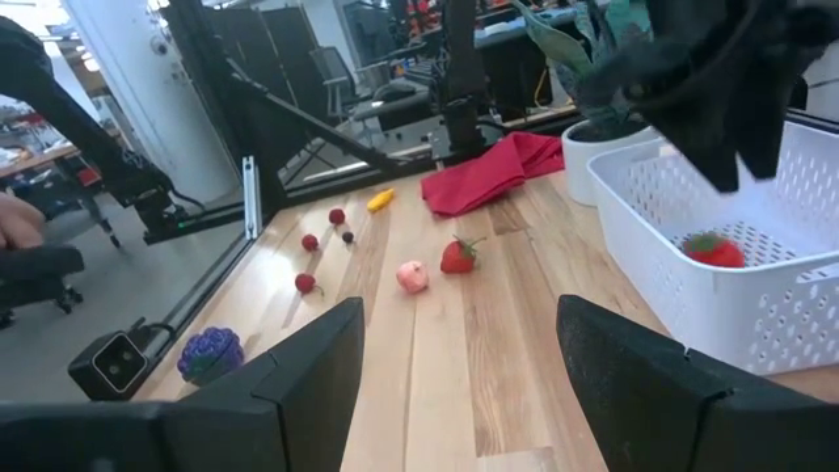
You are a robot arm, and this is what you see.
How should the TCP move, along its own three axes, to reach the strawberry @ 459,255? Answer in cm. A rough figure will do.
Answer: 3 cm right, 11 cm down and 29 cm forward
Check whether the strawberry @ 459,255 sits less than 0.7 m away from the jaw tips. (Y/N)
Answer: Y
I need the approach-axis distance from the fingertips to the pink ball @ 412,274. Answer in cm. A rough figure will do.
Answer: 28 cm
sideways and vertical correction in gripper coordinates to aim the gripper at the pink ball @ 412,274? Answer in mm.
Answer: 19 mm left and 122 mm down
